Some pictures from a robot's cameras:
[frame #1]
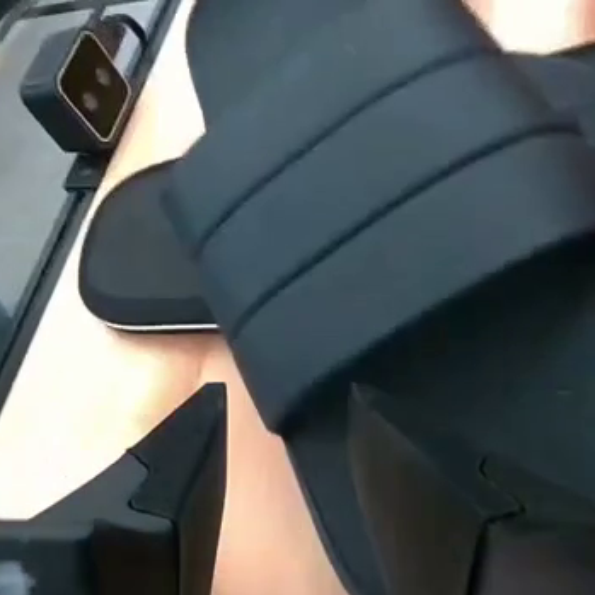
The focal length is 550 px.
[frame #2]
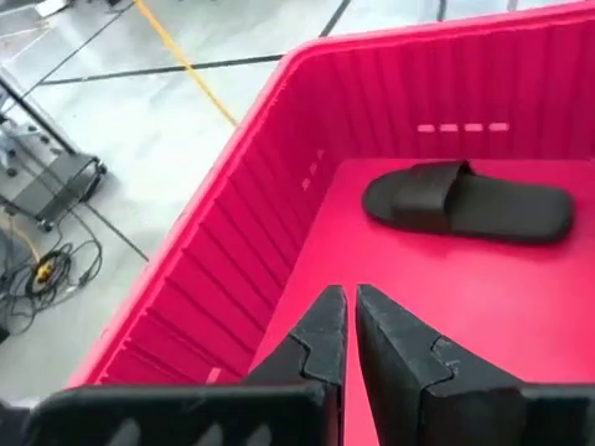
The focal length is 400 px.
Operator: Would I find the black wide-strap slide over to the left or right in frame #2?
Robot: Right
